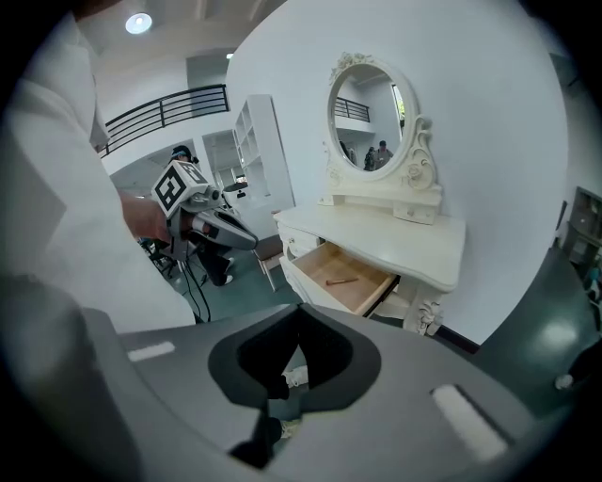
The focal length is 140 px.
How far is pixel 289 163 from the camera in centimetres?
143.9

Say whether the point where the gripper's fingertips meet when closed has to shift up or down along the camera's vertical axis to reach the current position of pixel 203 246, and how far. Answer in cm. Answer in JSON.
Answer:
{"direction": "up", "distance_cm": 3.7}

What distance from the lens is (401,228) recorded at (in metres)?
0.476

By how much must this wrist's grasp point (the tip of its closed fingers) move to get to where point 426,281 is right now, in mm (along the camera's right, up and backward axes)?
(306, -50, -155)

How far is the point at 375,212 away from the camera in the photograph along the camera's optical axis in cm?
66.1

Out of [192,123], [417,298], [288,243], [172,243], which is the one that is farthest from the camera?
[192,123]

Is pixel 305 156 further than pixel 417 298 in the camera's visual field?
Yes

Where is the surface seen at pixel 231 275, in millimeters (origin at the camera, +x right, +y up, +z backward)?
(-948, -526, -1813)

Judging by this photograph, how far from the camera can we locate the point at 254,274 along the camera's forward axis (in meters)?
1.736

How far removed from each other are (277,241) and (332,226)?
920 millimetres

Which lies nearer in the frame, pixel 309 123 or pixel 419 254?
pixel 419 254

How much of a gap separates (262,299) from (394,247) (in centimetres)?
130.8

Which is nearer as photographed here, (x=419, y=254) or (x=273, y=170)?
(x=419, y=254)

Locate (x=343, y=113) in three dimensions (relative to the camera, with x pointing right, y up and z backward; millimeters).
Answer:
(266, 762, -685)

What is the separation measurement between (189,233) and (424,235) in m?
0.650

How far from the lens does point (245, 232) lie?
0.239 meters

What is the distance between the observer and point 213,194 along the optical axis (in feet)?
0.777

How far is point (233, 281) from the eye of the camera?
1.679 metres

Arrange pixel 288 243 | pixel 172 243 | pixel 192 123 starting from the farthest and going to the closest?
pixel 192 123 → pixel 288 243 → pixel 172 243

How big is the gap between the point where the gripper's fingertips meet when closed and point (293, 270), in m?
0.359

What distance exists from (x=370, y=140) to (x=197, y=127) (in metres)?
3.615

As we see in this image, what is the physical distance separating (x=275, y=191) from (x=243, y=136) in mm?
1035

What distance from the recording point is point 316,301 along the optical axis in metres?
0.333

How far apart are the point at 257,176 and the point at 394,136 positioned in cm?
176.4

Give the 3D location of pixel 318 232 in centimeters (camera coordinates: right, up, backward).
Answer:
(7.8, 1.9, -60.8)

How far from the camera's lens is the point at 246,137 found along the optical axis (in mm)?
1431

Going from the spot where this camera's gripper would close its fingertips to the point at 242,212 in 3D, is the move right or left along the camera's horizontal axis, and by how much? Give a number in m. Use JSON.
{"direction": "left", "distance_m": 0.612}
